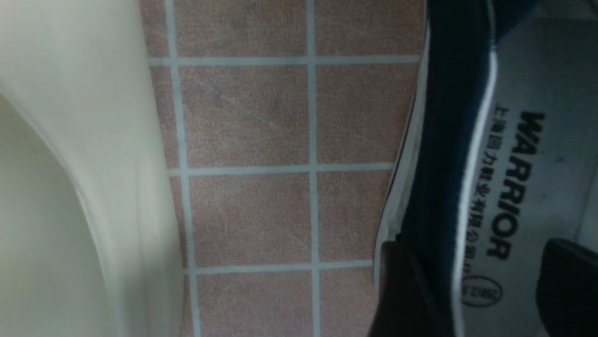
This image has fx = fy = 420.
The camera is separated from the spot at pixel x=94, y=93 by 14.5cm.
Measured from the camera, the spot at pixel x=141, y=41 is 15.6cm away.
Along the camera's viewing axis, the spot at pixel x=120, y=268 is 15.3cm out.
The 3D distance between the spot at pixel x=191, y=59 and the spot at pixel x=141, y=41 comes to 1.8cm.
